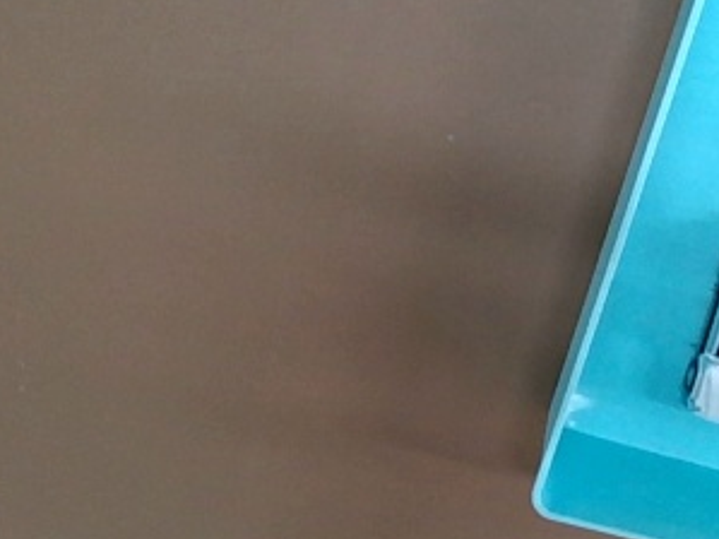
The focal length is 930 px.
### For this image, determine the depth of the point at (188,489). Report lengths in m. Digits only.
0.66

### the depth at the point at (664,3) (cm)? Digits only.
51

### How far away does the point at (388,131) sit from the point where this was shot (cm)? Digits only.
56

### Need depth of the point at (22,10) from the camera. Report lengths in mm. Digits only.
583

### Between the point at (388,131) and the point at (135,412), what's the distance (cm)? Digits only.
26

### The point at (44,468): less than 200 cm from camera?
Yes

